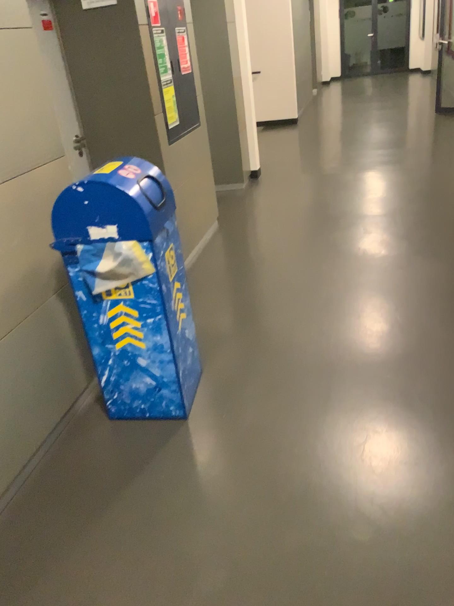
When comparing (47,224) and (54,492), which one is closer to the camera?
(54,492)

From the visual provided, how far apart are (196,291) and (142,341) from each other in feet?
4.07

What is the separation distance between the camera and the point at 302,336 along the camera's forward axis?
8.74 ft

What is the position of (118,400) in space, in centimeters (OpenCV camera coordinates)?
(-48, 46, 224)

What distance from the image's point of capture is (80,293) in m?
2.03

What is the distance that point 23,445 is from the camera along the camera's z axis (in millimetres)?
1966

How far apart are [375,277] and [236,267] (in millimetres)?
951

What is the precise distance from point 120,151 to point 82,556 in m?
2.48

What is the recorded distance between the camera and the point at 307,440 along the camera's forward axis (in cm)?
200

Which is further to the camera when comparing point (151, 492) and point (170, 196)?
point (170, 196)

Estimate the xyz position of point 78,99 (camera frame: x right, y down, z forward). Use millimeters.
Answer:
(-936, -1246, 3209)

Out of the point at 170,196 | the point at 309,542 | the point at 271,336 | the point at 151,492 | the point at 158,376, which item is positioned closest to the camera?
the point at 309,542

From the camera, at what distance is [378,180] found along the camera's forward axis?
4988mm

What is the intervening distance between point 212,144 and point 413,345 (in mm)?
3219

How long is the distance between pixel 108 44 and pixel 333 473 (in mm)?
2693

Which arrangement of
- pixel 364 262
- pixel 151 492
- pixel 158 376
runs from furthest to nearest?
pixel 364 262
pixel 158 376
pixel 151 492

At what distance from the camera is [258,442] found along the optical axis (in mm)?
2020

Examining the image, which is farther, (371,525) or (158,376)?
(158,376)

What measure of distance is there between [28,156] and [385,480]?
181cm

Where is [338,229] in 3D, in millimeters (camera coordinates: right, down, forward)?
(873, -519, 3945)

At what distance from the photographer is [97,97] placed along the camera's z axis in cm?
319

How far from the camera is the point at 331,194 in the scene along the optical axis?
477cm

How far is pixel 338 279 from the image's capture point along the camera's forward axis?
10.5ft
